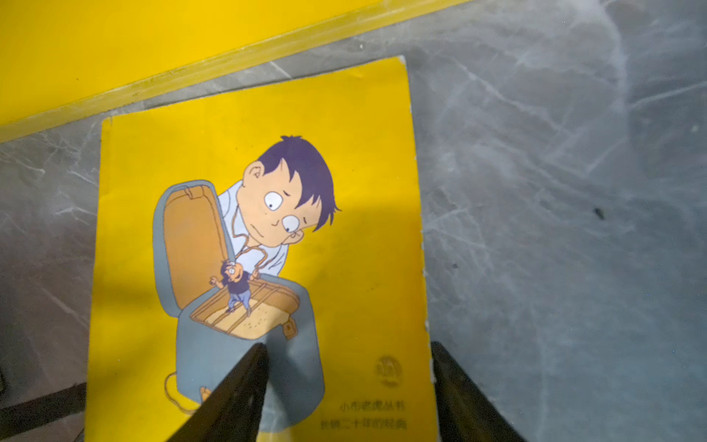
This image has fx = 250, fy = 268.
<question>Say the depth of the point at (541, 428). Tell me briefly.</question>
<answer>8.9 centimeters or so.</answer>
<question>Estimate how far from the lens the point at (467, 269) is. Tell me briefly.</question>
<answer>Roughly 9.8 centimeters from the viewpoint.</answer>
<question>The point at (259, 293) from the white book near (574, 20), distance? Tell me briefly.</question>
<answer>No white book in view, so I can't say.</answer>
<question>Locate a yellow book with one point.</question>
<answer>(344, 126)</answer>
